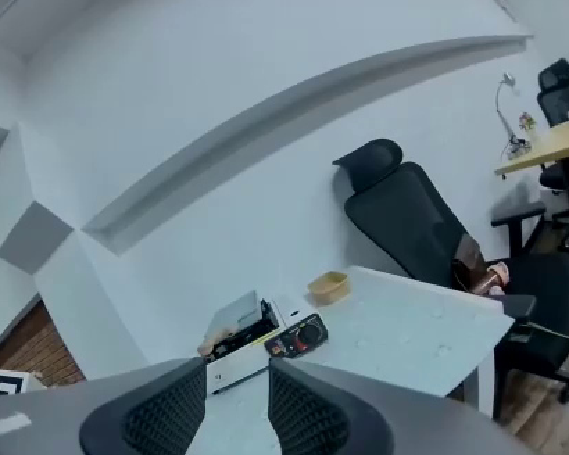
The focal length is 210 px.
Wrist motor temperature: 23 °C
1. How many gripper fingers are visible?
Two fingers
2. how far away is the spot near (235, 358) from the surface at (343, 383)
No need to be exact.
It comes to 419 millimeters.
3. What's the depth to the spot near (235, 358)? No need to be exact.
Looks like 400 millimeters.
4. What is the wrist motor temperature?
The wrist motor temperature is 23 °C.
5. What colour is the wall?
The wall is white.
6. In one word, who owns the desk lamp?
Unknown
